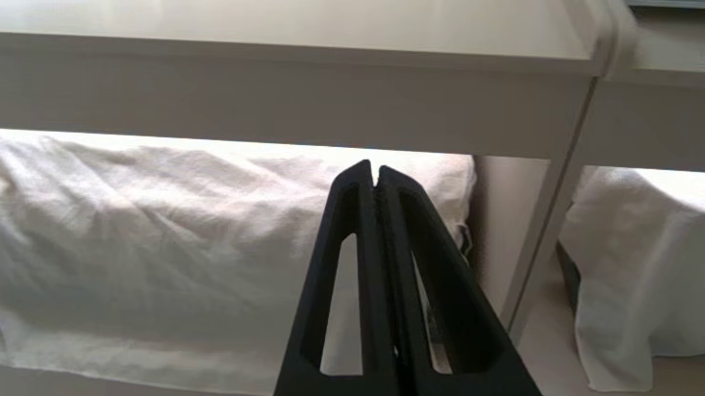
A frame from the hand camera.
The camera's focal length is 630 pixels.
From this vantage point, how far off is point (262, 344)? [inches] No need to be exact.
33 in
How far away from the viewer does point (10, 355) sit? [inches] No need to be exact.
33 in
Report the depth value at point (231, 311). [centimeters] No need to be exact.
84 cm
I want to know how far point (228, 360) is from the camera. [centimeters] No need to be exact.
84 cm
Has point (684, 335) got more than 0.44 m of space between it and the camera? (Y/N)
Y
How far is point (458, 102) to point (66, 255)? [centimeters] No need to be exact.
59 cm
